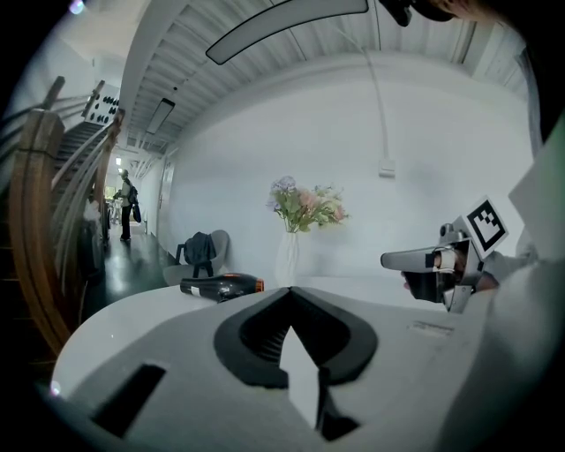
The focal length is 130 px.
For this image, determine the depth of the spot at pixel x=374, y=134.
57.4 centimetres
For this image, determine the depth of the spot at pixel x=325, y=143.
71.1 centimetres
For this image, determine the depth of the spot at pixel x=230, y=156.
110.8 centimetres
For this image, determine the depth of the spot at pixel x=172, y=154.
205.6 centimetres
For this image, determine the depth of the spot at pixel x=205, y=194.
131.1 centimetres
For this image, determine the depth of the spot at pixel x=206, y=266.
80.8 centimetres
